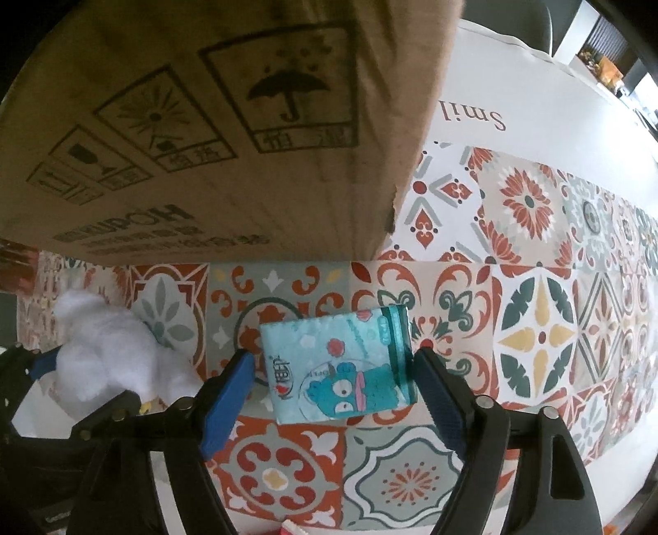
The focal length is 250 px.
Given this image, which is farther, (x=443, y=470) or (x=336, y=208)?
(x=443, y=470)

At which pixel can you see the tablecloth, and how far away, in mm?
(535, 329), 129 mm

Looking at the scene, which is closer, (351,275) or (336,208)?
(336,208)

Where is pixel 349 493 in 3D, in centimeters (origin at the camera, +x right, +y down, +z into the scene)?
(1.1, 14.1, 12.7)

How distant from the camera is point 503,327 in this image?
13.3cm

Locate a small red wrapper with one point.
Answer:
(290, 529)

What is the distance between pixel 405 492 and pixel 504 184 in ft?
0.748

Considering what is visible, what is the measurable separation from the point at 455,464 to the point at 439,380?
10.3cm

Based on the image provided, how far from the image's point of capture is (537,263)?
135mm

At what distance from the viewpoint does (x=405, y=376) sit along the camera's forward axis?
0.111 metres

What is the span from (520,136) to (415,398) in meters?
0.225

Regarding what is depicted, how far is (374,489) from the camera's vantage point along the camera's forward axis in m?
0.126

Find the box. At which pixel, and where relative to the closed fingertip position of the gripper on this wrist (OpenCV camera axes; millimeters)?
(206, 124), offset (-21, -61, -99)

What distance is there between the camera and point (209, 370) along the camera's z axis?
14.6cm

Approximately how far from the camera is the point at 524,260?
0.136 metres

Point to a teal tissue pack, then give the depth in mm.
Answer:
(337, 371), 112 mm

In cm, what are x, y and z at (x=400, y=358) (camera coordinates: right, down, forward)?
(3.2, 3.5, 11.2)

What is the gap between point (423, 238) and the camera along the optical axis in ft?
0.475

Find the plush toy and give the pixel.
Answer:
[107,350]

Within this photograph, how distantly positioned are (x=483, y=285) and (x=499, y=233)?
3.9cm

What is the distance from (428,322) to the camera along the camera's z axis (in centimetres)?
13.8

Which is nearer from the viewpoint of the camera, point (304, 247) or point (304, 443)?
point (304, 247)
